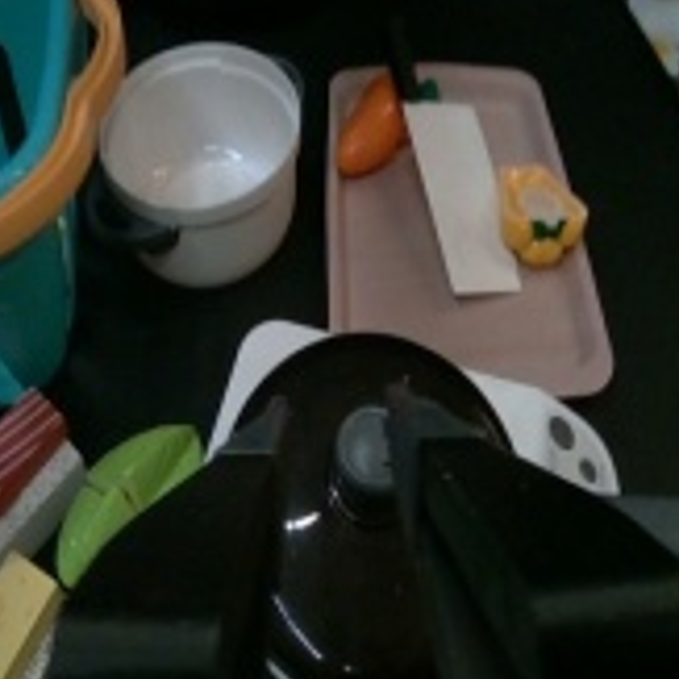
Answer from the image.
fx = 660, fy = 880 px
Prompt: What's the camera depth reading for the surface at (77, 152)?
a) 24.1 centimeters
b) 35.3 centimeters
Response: a

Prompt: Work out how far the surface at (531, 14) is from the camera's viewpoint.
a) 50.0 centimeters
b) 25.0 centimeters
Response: a

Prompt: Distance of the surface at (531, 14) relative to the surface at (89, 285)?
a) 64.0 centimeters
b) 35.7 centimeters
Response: b

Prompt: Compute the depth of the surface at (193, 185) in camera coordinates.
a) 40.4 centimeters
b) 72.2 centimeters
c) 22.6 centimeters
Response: a

